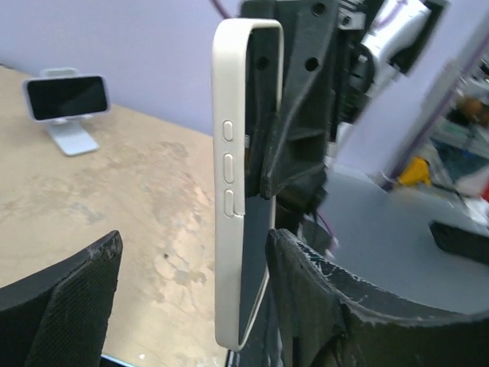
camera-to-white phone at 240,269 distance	14.5 cm
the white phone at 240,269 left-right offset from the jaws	right: 1.7 cm
